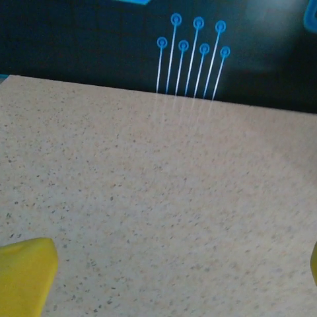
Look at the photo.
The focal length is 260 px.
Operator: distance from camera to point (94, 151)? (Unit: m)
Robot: In camera coordinates, point (94, 151) has a depth of 0.356 meters.
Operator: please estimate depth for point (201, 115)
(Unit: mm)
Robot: The z-distance from the camera to point (201, 115) is 446 millimeters.
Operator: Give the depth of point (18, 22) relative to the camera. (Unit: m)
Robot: Point (18, 22) is at a depth of 0.434 meters.
